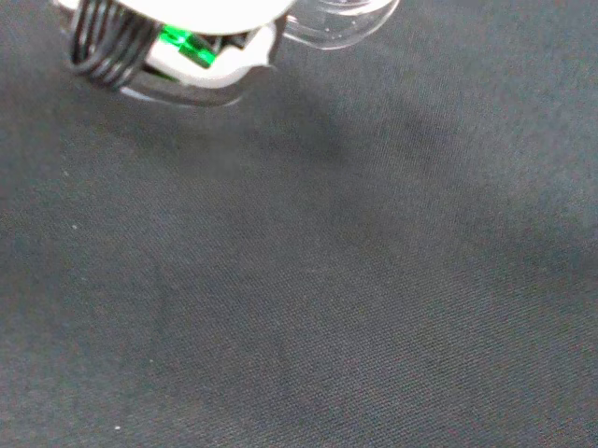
Depth-wise, of the surface at (308, 303) and the surface at (554, 34), the nearer is the surface at (308, 303).
The segment joining the surface at (328, 194) and the surface at (246, 399) has a length of 0.062m.
Relative to the camera, the surface at (476, 395) sits at a depth of 0.152m.
